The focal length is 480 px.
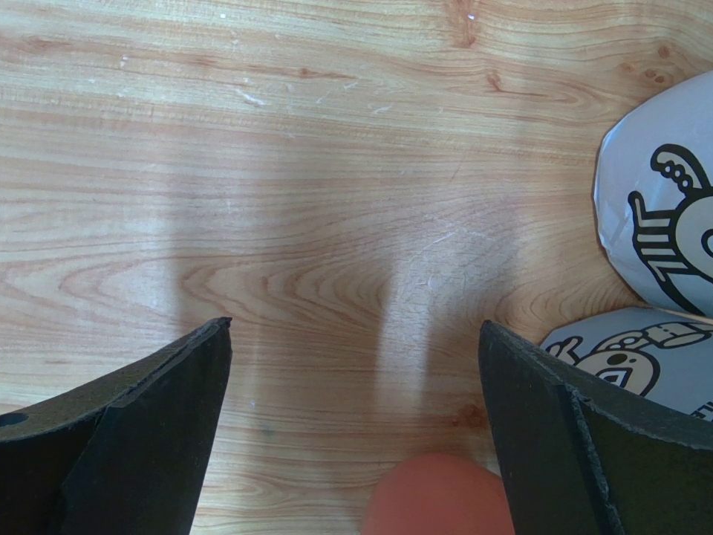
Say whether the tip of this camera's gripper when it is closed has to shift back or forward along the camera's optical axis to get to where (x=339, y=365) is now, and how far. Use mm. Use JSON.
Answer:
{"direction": "forward", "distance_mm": 49}

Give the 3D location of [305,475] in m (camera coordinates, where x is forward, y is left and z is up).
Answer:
(0.201, 0.021, -0.087)

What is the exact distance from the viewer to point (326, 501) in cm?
20.4

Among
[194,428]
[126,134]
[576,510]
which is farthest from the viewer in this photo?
[126,134]

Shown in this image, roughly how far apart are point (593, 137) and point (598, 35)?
42 mm

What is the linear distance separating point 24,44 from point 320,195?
0.115 metres

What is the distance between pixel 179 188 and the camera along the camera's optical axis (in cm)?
18.0

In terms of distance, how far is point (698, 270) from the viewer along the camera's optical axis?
162 millimetres

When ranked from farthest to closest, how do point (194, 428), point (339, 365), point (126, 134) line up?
point (339, 365), point (126, 134), point (194, 428)

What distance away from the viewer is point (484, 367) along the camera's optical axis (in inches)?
5.62

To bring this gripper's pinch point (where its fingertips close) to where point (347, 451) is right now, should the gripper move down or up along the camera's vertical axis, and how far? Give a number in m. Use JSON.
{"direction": "down", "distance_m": 0.057}

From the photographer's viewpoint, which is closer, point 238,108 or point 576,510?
point 576,510

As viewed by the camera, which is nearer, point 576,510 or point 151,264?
point 576,510

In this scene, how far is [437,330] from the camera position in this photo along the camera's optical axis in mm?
203

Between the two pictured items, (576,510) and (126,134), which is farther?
(126,134)

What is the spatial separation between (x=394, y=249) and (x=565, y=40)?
0.112 metres

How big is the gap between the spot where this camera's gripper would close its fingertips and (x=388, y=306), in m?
0.051

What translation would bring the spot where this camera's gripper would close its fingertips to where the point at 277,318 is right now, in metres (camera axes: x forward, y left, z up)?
(0.042, 0.031, 0.000)

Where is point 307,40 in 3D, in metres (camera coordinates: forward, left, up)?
(0.182, 0.018, 0.086)

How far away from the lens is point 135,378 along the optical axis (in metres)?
0.093

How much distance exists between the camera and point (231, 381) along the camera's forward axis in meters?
0.191

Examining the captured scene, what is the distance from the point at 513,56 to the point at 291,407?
169 mm

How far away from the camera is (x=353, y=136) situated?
18.8 centimetres

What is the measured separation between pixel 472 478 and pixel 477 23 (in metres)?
0.178

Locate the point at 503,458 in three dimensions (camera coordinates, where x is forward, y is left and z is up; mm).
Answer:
(123, -38, -49)

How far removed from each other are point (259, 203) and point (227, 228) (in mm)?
15

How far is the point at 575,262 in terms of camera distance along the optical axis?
210mm
